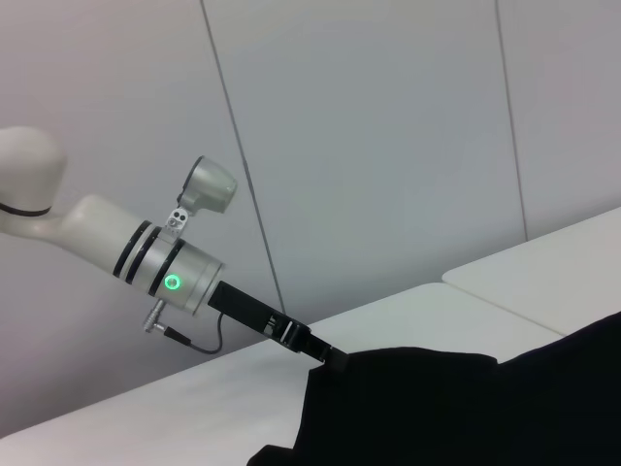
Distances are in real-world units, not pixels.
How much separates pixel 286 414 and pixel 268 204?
12.32 inches

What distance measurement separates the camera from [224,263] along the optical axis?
816 millimetres

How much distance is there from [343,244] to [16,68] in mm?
471

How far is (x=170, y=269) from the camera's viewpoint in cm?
51.6

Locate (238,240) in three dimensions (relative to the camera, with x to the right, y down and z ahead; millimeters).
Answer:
(-108, 8, 812)

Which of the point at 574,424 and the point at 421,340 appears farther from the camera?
the point at 421,340

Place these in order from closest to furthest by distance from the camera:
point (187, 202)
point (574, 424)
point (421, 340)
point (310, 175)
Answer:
point (574, 424), point (187, 202), point (421, 340), point (310, 175)

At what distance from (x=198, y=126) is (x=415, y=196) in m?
0.327

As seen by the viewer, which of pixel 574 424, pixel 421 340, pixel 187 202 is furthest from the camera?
pixel 421 340

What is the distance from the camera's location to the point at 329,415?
1.826 ft

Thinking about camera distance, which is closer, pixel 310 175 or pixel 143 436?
pixel 143 436

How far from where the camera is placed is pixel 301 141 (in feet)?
2.627

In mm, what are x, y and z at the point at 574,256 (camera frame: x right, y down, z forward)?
(347, 30, 796)

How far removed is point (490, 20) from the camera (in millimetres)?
826

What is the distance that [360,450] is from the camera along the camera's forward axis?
19.58 inches

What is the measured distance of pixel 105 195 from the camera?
75.0 centimetres

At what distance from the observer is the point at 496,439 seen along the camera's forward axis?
46.9 centimetres

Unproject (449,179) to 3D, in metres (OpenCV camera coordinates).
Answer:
(0.197, -0.082, 0.871)

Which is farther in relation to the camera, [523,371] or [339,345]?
[339,345]

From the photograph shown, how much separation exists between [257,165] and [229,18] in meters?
0.187

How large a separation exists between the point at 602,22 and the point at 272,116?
1.661 ft

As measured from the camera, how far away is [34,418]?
782 millimetres

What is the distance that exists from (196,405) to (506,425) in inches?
13.28
